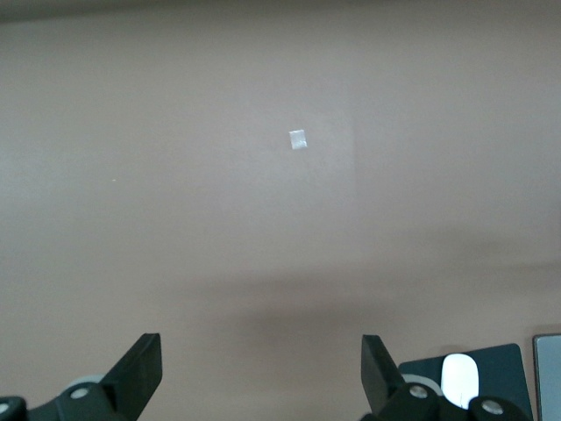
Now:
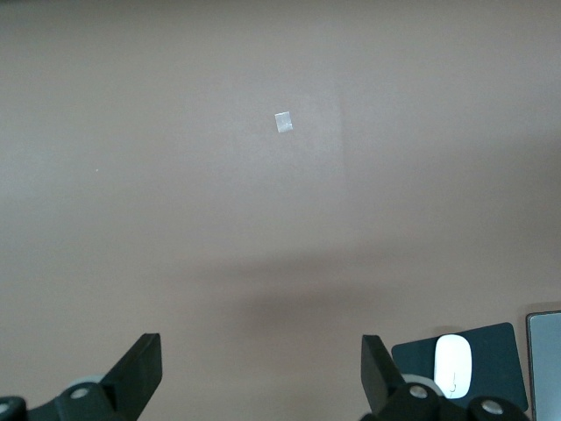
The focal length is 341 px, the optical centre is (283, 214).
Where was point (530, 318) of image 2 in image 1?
[537, 340]
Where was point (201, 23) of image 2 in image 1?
[221, 43]
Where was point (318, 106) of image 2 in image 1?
[332, 125]
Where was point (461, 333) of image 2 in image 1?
[468, 353]
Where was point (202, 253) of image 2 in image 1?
[213, 264]
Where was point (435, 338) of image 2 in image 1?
[441, 357]
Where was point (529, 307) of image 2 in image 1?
[537, 329]
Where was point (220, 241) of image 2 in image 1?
[231, 254]
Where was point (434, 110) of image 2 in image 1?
[444, 133]
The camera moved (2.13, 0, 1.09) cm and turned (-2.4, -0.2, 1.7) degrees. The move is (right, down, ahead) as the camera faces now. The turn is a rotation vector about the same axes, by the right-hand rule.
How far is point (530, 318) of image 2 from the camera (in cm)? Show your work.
Match in image 1: (537, 340)
Lens distortion: small
With the camera's turn undone = (537, 340) rotated by (2.4, 0.2, -1.7) degrees = (539, 317)
Disparity in x = 539 - 530 = 9 px, too small to triangulate
Depth by eye ≈ 55.3 cm
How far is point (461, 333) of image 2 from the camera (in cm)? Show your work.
Match in image 1: (468, 353)
Lens distortion: small
With the camera's turn undone = (468, 353) rotated by (2.4, 0.2, -1.7) degrees = (470, 331)
Disparity in x = 470 - 461 = 9 px, too small to triangulate
Depth by eye ≈ 56.6 cm
